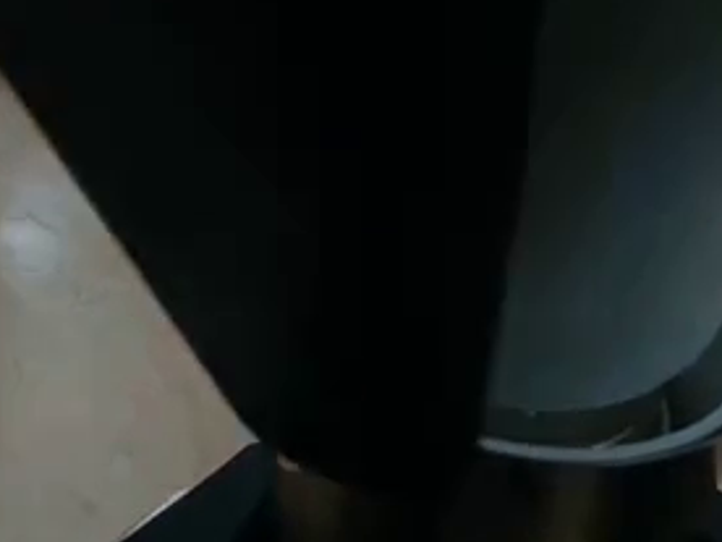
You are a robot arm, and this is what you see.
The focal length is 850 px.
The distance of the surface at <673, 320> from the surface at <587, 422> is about 1 cm.
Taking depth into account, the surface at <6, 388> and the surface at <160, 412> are 3 cm apart.
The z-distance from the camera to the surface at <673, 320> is 6 cm.
